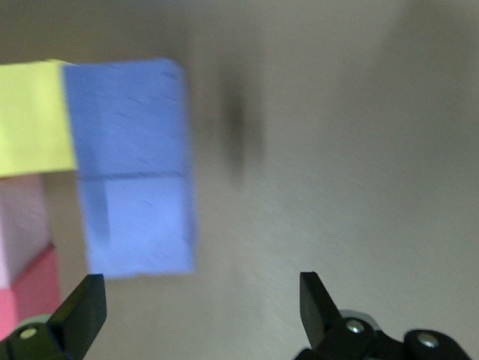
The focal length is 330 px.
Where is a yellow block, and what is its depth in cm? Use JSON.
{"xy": [7, 108], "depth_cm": 17.2}
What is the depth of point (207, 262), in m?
0.252
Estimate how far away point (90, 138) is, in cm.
17.7
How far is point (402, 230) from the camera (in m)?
0.253
